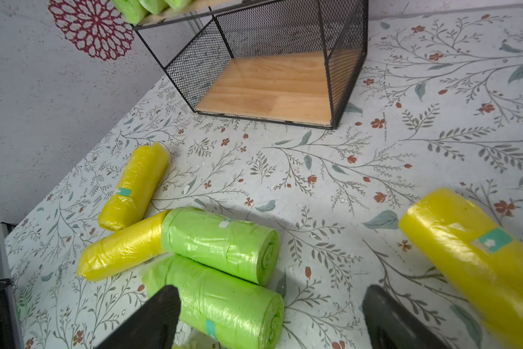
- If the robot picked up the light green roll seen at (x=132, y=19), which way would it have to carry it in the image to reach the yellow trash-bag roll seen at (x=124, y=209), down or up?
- down
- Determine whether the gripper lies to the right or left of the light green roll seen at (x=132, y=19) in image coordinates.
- right
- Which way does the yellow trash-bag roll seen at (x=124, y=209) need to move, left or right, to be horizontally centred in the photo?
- right
